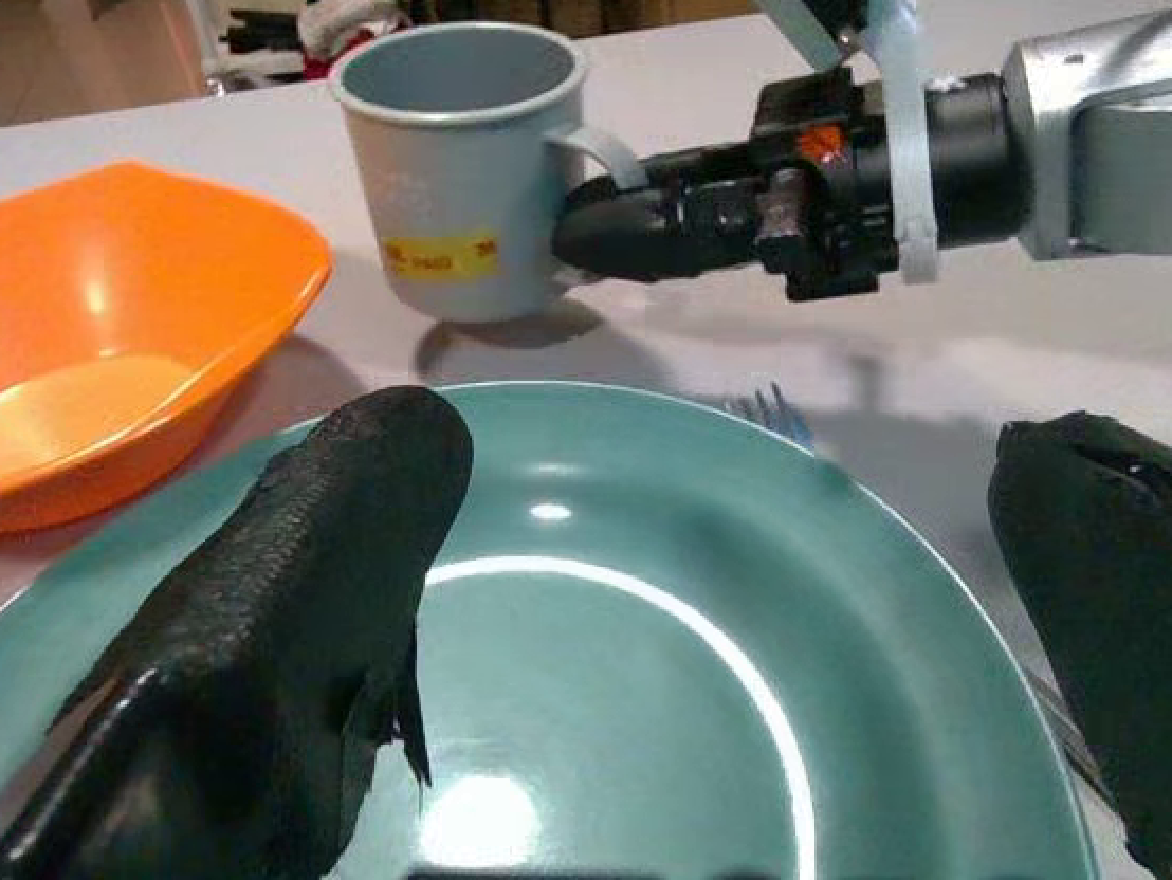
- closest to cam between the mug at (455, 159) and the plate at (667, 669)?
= plate
